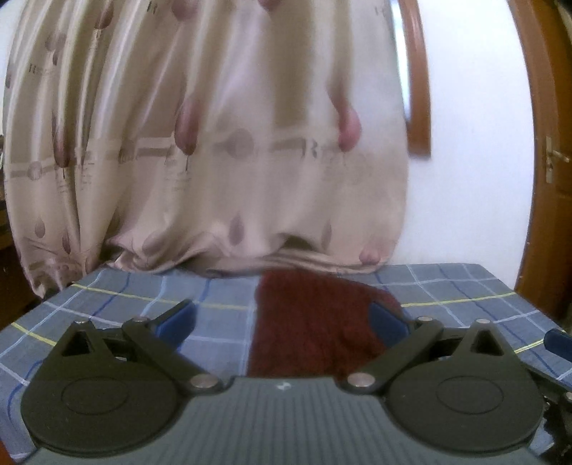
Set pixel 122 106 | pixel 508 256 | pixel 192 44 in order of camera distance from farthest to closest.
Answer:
pixel 508 256, pixel 122 106, pixel 192 44

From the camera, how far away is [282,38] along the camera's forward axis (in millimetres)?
588

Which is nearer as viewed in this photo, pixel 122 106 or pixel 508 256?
pixel 122 106

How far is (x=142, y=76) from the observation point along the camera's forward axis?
590mm

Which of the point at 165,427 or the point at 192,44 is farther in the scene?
the point at 192,44

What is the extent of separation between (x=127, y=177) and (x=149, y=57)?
1.243ft

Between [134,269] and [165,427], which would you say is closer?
[165,427]

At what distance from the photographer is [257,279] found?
625 millimetres

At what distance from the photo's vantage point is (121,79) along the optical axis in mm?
530

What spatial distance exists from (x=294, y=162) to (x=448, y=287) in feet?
1.685

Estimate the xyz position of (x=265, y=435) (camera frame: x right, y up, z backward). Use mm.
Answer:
(-4, -39, -41)

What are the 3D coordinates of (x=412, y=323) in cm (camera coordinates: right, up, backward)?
(4.8, -3.3, -9.0)

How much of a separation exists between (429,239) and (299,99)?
1.803ft

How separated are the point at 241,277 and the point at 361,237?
1.139 feet

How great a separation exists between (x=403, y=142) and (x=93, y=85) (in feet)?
2.970

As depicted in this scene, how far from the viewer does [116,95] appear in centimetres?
53.6

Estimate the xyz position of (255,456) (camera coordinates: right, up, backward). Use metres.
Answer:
(-0.006, -0.040, -0.036)

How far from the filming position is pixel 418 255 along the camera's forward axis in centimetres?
73.9

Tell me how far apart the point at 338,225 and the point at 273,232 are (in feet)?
0.609

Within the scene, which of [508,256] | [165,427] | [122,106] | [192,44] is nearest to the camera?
[165,427]

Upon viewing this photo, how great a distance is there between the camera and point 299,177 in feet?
2.032

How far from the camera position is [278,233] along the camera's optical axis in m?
0.658

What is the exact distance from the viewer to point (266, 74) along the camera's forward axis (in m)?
0.621
